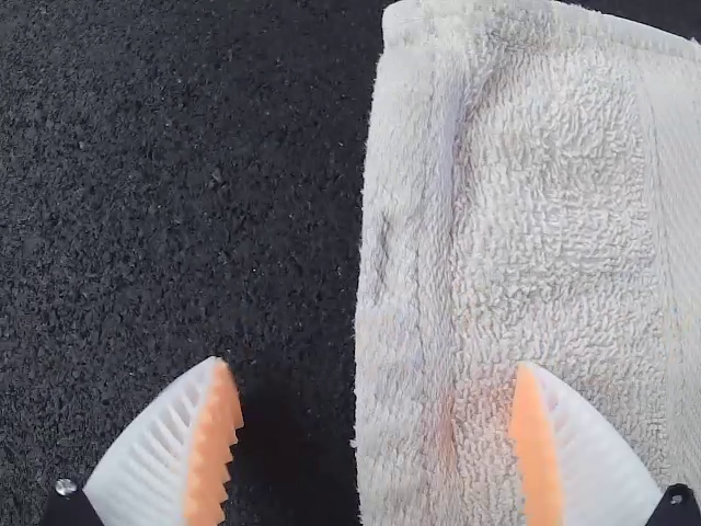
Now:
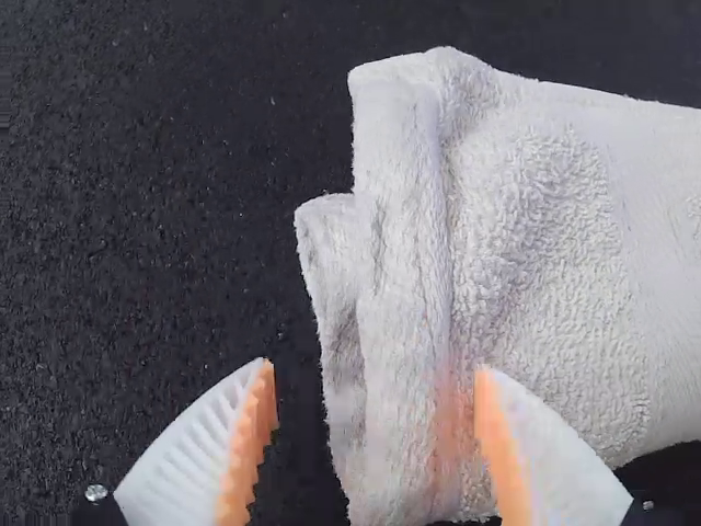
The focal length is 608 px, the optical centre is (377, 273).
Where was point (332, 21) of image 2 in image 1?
out of view
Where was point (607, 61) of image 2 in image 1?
out of view
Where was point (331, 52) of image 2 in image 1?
out of view
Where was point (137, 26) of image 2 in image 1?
out of view
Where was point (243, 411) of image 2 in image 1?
moved
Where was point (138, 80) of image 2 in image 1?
out of view
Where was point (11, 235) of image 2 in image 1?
out of view
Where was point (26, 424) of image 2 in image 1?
out of view
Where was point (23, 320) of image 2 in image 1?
out of view
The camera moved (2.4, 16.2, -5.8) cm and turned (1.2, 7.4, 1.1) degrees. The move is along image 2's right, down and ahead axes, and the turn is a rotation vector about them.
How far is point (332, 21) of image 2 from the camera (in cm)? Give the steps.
Same point in image 1: out of view, so can't triangulate
Estimated depth: about 15.6 cm
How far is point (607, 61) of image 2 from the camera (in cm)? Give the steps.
Same point in image 1: out of view, so can't triangulate
Estimated depth: about 16.8 cm
